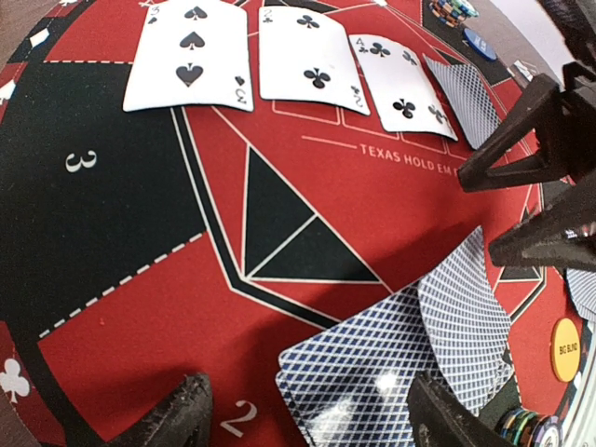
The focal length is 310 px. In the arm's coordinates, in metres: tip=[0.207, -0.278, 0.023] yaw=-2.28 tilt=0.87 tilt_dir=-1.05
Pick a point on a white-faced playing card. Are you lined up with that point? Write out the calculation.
White-faced playing card: pixel (307, 64)
Where the gripper would land if lowered vertically: (309, 393)
Error right in the picture ≈ 0.001 m
Error up in the picture ≈ 0.155 m
Picture right, in the arm's axes = (cos(yaw), sin(yaw)) = (cos(-2.28), sin(-2.28)) = (-0.651, -0.759)
Picture up, in the arm's axes = (-sin(yaw), cos(yaw)) = (0.759, -0.651)
Move = error right × picture right + error up × picture up = 0.001 × (-0.651, -0.759) + 0.155 × (0.759, -0.651) = (0.117, -0.102) m
New position = tip + move = (0.207, -0.278) + (0.117, -0.102) = (0.324, -0.380) m
Length of the move = √(0.117² + (-0.102)²) = 0.155 m
Lined up (within 0.02 m)? 0.155 ≥ 0.02, so no
